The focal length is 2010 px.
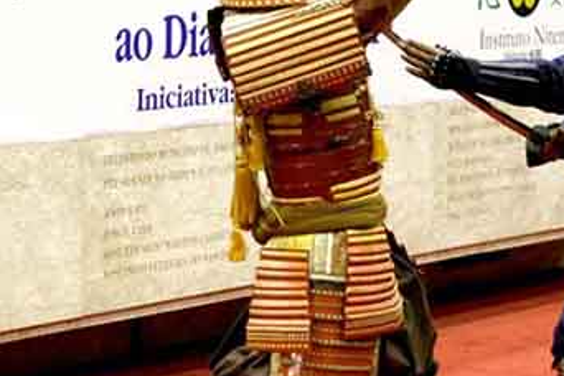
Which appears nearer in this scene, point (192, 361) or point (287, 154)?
point (287, 154)

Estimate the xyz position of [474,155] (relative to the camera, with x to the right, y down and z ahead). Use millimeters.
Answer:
(856, -144, 8959)

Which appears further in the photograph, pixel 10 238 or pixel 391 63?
pixel 391 63

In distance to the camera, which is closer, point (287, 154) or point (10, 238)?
point (287, 154)

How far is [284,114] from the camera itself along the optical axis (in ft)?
17.3

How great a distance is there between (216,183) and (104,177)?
1.89 feet

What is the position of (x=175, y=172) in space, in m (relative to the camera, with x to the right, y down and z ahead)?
(-0.41, -0.06, 7.65)

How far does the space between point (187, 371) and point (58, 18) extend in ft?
5.37

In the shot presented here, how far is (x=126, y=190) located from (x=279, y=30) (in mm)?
2484

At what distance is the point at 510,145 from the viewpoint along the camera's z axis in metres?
9.15

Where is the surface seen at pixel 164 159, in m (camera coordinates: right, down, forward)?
(-0.45, -0.11, 7.61)

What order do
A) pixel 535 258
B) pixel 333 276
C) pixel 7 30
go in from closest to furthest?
pixel 333 276, pixel 7 30, pixel 535 258

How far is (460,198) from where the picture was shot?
893 cm

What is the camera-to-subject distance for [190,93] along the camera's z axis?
25.2ft

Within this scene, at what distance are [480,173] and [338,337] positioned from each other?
3889 millimetres

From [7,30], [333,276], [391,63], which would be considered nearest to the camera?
[333,276]

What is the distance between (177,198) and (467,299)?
2.29m

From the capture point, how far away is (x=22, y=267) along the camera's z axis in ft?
23.5

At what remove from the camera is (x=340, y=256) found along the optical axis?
5237 millimetres

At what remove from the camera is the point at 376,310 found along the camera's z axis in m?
5.24

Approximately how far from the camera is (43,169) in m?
7.21

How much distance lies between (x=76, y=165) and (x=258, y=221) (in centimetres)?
206

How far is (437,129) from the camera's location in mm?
8752
